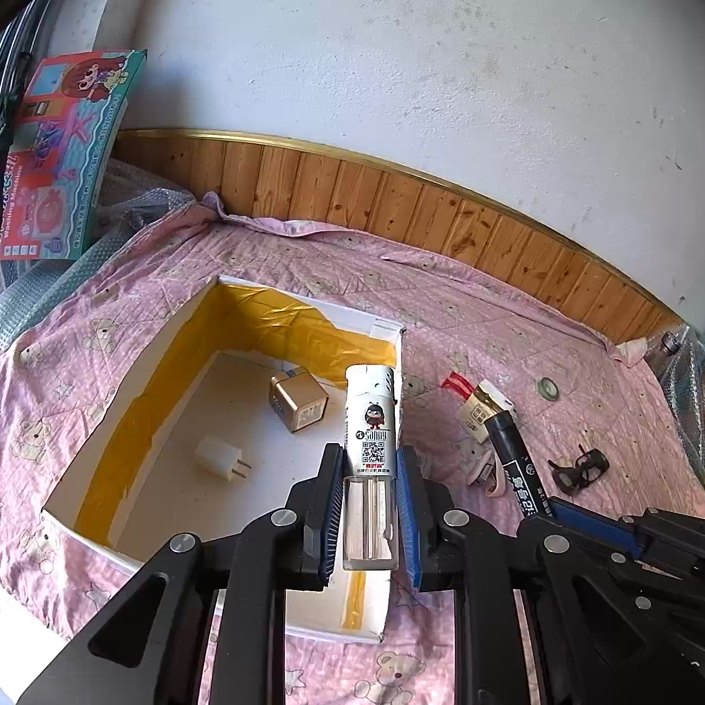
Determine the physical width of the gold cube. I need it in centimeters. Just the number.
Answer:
5.8
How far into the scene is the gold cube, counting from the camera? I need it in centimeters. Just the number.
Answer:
34.3
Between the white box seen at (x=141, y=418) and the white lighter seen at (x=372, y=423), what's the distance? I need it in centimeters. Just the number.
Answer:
24.4
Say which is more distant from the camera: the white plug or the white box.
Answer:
white plug
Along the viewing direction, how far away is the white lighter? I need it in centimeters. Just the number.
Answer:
12.3
